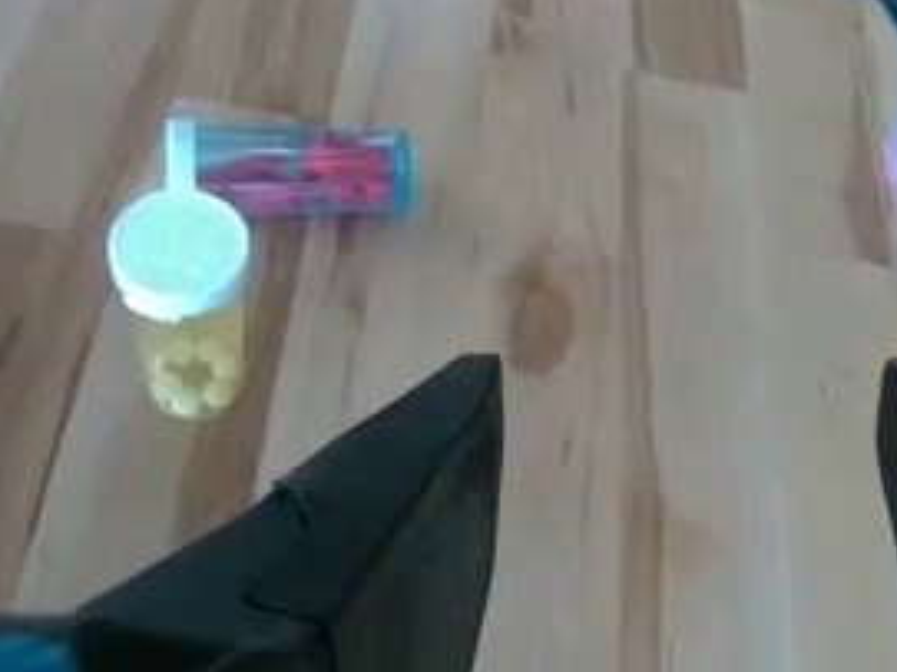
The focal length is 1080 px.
From where the picture was taken, the yellow medicine bottle seen at (183,236) is about 21.6 centimetres away.
Width-wise, the yellow medicine bottle seen at (183,236) comes in at 2.3 centimetres.
